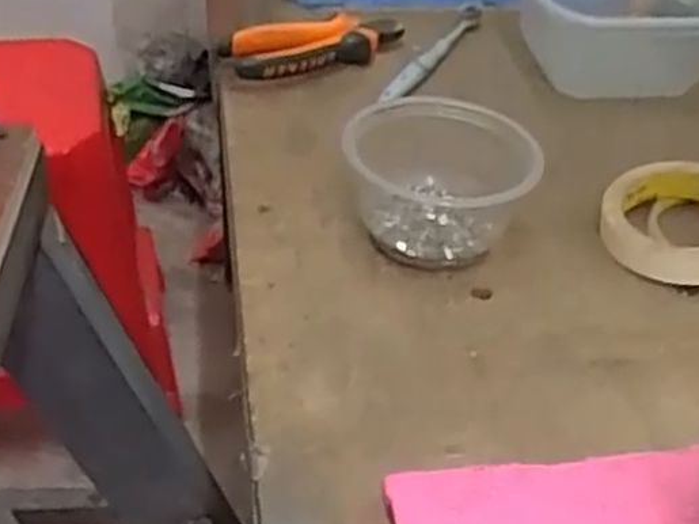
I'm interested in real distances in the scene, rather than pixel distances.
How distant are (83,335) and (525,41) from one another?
452 millimetres

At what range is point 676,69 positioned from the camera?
29.01 inches

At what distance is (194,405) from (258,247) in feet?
2.705

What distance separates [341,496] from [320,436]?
0.035m

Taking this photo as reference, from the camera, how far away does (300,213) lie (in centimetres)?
60.6

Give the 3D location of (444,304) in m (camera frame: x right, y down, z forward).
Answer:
(0.054, 0.024, 0.542)

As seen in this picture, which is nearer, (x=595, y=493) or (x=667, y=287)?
(x=595, y=493)

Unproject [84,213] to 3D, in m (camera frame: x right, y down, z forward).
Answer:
(-0.314, -0.057, 1.171)

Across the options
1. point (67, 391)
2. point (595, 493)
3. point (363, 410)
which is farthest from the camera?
point (67, 391)

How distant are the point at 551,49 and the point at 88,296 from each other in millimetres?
428

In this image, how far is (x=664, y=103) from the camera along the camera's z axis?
0.717 m

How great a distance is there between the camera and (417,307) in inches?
21.28

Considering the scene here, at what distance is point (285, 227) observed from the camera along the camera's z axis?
0.595 meters

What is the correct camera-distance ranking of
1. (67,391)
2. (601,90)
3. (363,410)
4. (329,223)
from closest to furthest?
(363,410) → (329,223) → (601,90) → (67,391)

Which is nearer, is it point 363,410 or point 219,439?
point 363,410

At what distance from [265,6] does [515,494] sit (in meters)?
0.544

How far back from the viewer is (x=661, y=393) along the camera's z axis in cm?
49.7

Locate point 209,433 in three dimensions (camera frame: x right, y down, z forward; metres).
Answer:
(-0.191, 0.236, 1.324)

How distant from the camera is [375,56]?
0.753 m

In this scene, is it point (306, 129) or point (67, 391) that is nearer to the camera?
point (306, 129)

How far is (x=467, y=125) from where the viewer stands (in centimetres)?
58.4

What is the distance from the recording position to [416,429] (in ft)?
1.561

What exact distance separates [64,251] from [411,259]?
34.3 cm
